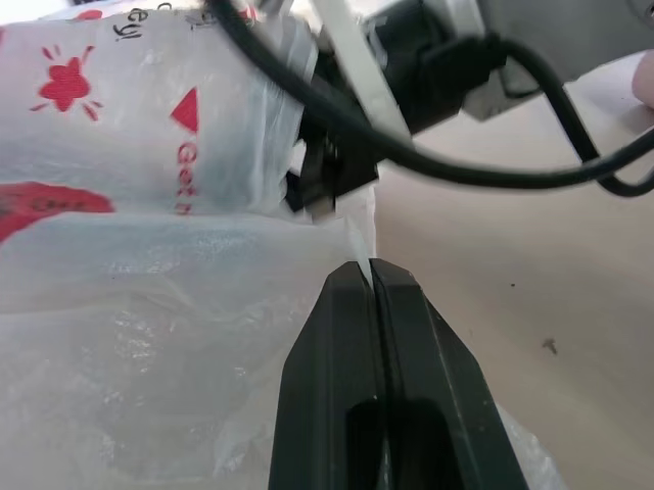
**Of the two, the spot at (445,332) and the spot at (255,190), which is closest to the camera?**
The spot at (445,332)

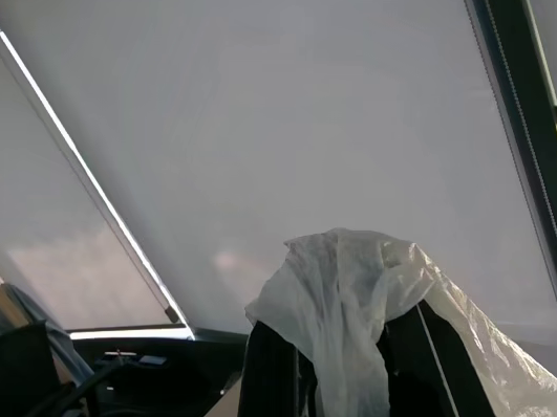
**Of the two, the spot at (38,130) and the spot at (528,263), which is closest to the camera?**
The spot at (528,263)

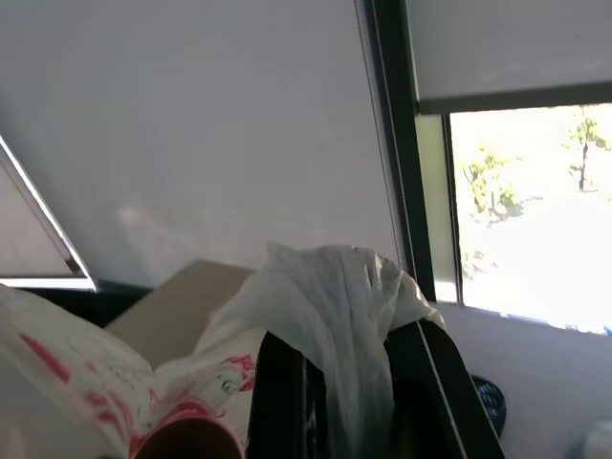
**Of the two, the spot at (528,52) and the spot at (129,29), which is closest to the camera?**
The spot at (528,52)

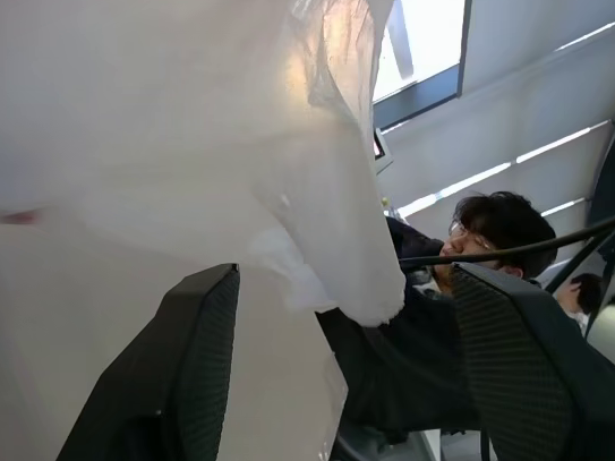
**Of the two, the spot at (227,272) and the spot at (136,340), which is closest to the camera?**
The spot at (136,340)

